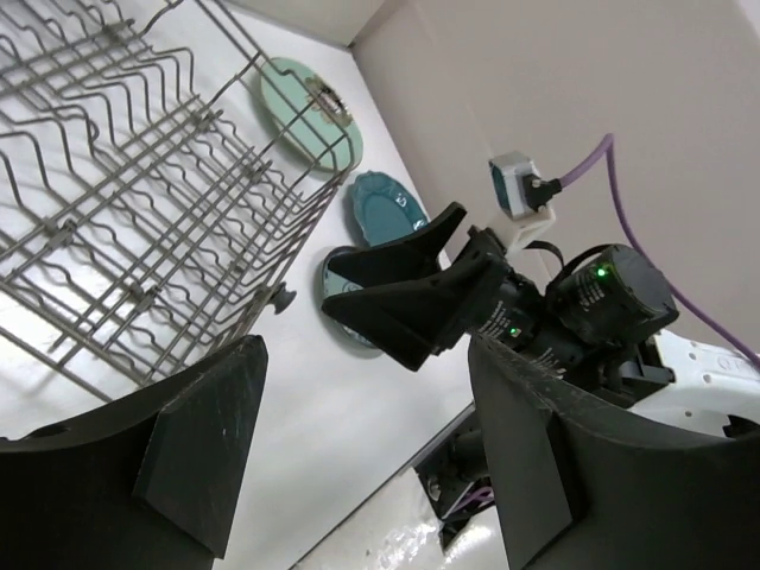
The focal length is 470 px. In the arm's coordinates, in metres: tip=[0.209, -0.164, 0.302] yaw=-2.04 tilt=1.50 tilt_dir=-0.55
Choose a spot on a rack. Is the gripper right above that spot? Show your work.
Rack: pixel (159, 208)
Where the gripper would land: (69, 477)
Offset right in the image ≈ -0.001 m
Offset up in the image ≈ 0.257 m
Image right, in the arm's axes = (cos(yaw), sin(yaw)) = (cos(-2.04), sin(-2.04)) = (-0.452, -0.892)
Image up, in the arm's axes = (-sin(yaw), cos(yaw)) = (0.892, -0.452)
Move = offset right * image right + offset up * image up = -0.001 * (-0.452, -0.892) + 0.257 * (0.892, -0.452) = (0.230, -0.115) m
Goal = tip + move = (0.209, -0.164) + (0.230, -0.115) = (0.439, -0.279) m
Distance to move = sqrt(0.230^2 + (-0.115)^2) = 0.257 m
Lined up (within 0.02 m)? 0.257 >= 0.02, so no
